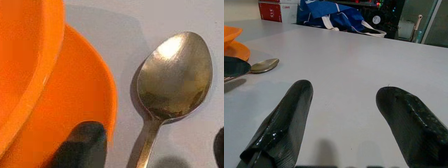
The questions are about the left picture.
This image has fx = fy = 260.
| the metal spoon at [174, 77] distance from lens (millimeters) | 143 |
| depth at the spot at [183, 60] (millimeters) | 148 |
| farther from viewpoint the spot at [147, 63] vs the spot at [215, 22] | spot at [215, 22] |
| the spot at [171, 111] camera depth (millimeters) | 131 |
